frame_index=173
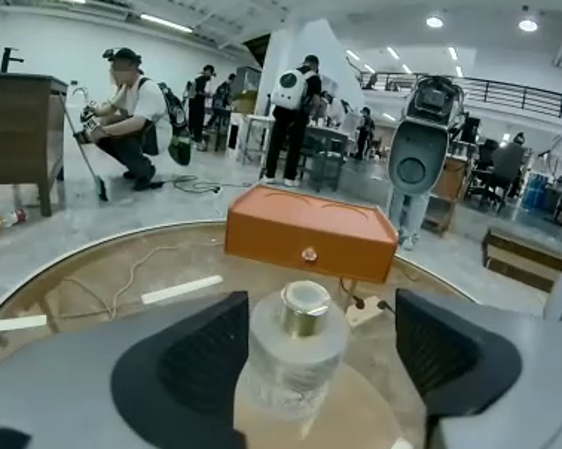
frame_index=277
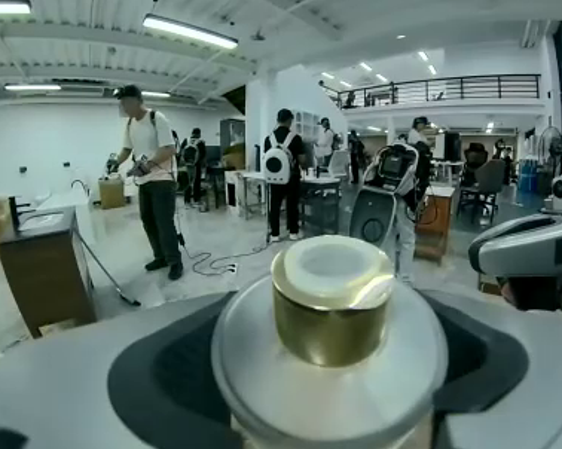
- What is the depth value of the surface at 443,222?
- 1.93 m
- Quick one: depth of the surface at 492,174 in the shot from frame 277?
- 1.90 m
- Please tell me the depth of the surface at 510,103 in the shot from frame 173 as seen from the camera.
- 3.99 m
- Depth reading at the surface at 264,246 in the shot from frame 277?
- 2.91 m
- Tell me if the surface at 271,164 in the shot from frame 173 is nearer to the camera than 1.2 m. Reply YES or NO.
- NO
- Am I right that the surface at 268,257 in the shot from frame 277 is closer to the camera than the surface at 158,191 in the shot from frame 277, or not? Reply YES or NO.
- NO
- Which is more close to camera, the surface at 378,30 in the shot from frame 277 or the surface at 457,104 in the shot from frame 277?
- the surface at 378,30 in the shot from frame 277
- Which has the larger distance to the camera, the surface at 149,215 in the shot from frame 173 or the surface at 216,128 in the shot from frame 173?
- the surface at 216,128 in the shot from frame 173
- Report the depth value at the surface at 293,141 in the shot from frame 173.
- 2.56 m
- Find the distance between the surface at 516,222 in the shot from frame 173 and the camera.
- 1.66 m
